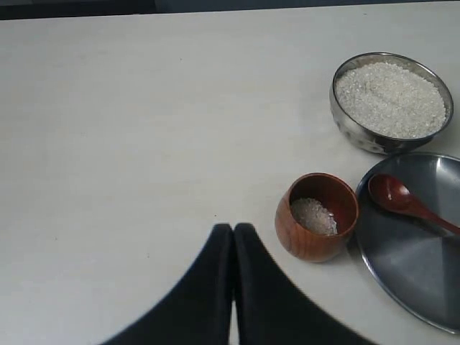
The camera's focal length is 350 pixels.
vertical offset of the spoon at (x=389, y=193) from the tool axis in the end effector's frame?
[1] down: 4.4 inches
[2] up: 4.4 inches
1
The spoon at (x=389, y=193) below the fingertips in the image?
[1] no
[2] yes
1
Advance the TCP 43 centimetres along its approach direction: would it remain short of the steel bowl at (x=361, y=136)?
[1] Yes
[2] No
2
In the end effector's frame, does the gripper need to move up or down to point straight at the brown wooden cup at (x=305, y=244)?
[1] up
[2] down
2
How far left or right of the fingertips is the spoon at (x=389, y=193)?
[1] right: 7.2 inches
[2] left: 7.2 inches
1
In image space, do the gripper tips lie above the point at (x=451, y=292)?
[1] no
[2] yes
2
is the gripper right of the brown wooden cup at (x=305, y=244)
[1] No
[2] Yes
1
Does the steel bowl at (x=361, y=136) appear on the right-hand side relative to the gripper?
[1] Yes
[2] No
1
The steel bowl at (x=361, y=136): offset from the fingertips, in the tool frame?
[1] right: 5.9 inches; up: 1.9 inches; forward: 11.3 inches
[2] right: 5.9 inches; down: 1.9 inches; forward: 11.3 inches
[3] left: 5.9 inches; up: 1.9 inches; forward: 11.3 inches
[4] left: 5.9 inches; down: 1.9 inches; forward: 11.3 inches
2
